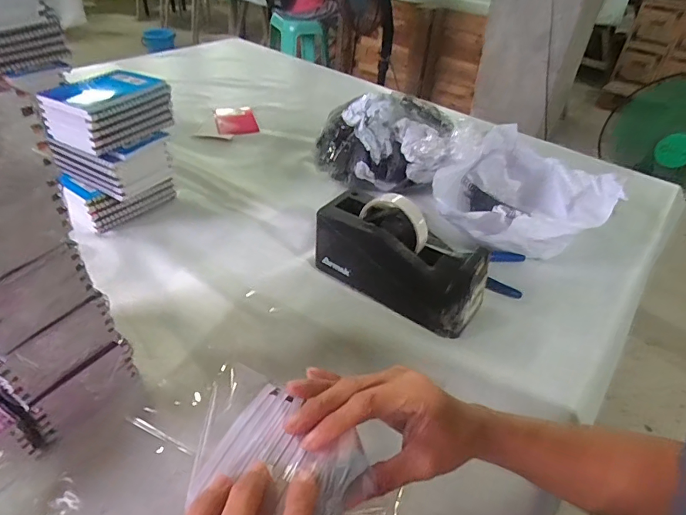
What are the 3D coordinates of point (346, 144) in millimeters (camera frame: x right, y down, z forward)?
(5, -167, 670)

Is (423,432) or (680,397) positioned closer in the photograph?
(423,432)

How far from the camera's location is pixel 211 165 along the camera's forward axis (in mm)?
751

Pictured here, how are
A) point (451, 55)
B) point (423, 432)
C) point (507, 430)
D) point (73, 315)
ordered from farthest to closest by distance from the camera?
point (451, 55), point (73, 315), point (507, 430), point (423, 432)

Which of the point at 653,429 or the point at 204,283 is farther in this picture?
the point at 653,429

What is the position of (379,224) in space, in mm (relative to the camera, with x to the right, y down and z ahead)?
(42, -37, 519)

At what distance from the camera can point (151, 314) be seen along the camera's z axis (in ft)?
1.675

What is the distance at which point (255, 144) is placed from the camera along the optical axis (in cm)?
83.6

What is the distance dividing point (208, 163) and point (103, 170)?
210 mm

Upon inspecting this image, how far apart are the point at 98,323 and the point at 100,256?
0.214 metres

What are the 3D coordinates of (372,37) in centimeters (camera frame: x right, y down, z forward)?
(13.6, -99.9, 205.6)

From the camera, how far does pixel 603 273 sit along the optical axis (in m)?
0.605

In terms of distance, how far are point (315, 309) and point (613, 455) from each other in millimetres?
314

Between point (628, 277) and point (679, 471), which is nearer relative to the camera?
point (679, 471)

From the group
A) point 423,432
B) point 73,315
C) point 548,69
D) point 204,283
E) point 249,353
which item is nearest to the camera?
point 423,432

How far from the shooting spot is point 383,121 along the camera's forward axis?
66.0 cm

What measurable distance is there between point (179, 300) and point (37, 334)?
188mm

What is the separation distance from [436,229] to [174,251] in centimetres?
37.9

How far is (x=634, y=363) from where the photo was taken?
1439 mm

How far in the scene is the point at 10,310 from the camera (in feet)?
1.041

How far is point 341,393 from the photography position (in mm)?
279

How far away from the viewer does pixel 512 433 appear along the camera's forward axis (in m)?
0.321

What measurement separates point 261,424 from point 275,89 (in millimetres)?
923
